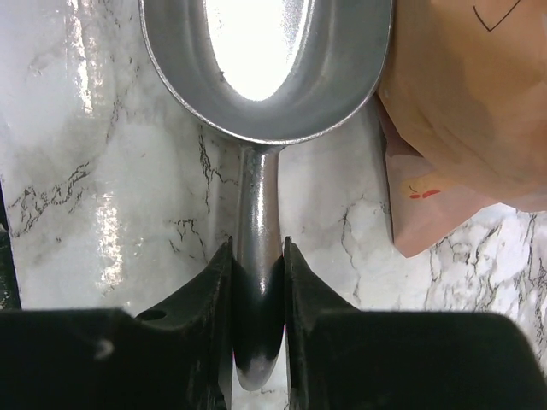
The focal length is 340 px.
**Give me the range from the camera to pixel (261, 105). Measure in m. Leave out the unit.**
0.134

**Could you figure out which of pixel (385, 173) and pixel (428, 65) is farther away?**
pixel (385, 173)

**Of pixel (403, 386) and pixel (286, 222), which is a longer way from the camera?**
pixel (286, 222)

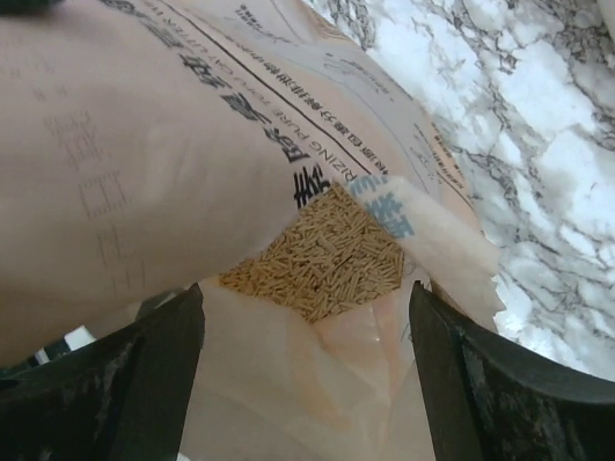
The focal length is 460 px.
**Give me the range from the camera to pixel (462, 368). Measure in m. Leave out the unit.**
0.092

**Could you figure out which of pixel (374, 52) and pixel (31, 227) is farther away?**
pixel (374, 52)

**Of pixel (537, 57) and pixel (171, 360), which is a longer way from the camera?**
pixel (537, 57)

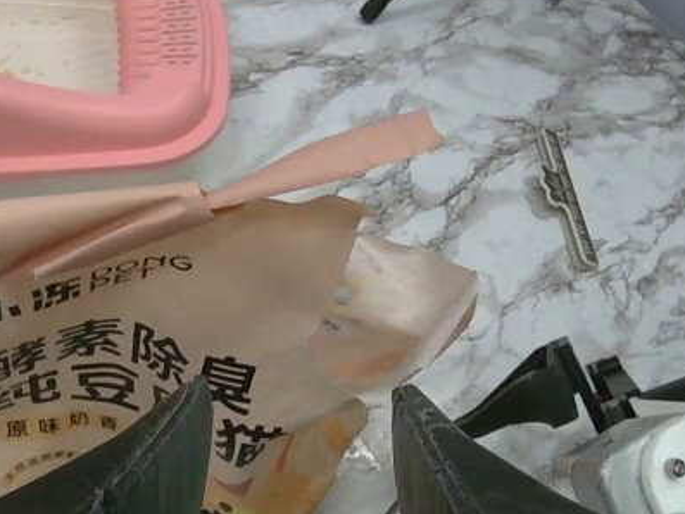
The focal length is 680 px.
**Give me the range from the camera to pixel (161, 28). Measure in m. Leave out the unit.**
0.496

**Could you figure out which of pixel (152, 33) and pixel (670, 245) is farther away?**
pixel (670, 245)

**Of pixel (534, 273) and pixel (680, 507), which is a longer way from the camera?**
pixel (534, 273)

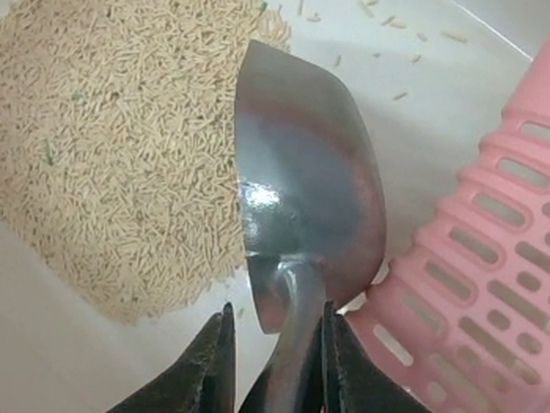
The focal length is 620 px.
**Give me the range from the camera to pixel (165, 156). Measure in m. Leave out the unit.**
0.311

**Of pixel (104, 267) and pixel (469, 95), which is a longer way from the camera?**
pixel (104, 267)

